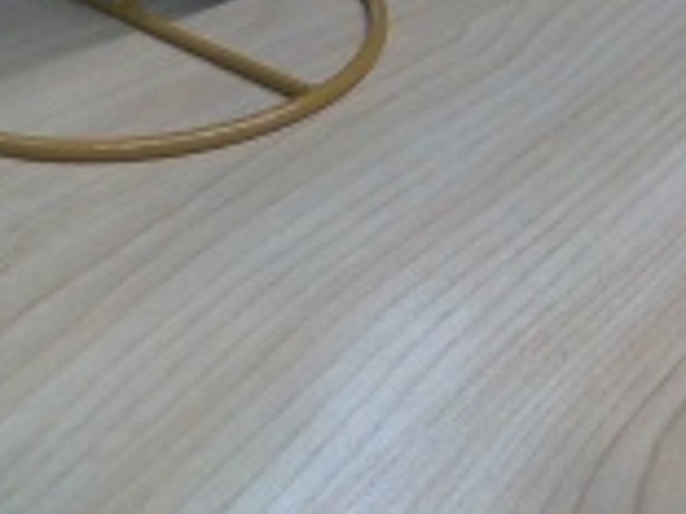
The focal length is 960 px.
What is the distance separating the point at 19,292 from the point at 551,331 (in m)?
0.108

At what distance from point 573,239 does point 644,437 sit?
0.055 meters

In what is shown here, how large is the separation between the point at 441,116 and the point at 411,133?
12mm

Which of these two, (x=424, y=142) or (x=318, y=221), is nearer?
(x=318, y=221)

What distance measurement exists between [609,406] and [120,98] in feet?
0.490

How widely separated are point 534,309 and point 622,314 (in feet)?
0.057

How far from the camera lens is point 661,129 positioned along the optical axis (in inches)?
10.01

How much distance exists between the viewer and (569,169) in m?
0.238

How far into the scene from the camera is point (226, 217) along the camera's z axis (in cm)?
21.8

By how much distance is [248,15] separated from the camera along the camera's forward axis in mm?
298

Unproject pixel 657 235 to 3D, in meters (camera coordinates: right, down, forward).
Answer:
(0.069, -0.005, 0.219)

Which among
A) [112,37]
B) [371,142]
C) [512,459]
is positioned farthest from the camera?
[112,37]

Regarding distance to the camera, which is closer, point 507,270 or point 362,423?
point 362,423

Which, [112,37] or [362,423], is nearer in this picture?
[362,423]

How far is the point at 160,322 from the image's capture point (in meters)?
0.190

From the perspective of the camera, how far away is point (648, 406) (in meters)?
0.180

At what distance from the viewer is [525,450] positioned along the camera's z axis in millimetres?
171

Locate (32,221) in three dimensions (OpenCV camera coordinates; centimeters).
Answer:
(-7.1, -0.8, 21.3)

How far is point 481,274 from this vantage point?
0.207 meters

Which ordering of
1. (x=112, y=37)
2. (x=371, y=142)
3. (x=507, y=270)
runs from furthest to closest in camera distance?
(x=112, y=37) → (x=371, y=142) → (x=507, y=270)

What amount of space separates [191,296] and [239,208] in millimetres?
31

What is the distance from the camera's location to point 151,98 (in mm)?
256

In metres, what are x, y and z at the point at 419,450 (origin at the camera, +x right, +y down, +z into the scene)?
(0.013, 0.033, 0.170)
